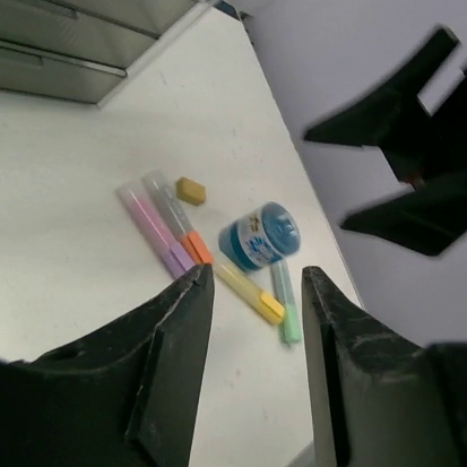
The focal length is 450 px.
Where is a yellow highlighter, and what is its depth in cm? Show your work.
Position in the image: (269, 308)
Edges: (216, 260), (282, 319)
Size in the image = √((282 - 216)² + (319 - 260)²) = 89 px
Actual size ≈ 10.5 cm
Distance from the camera = focal length · actual size / size in the image = 450 · 10.5 / 89 = 53.1 cm
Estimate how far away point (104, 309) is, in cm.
36.3
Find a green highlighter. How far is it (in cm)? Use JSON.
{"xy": [292, 334], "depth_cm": 52.4}
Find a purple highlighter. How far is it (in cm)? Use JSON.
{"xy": [133, 195], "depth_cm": 42.3}
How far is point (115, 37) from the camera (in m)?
0.356
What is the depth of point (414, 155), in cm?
32.8
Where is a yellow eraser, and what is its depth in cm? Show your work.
Position in the image: (188, 191)
Edges: (177, 186), (205, 198)
Size in the image = √((205 - 177)² + (198 - 186)²) = 30 px
Actual size ≈ 3.5 cm
Distance from the camera = focal length · actual size / size in the image = 450 · 3.5 / 30 = 52.5 cm
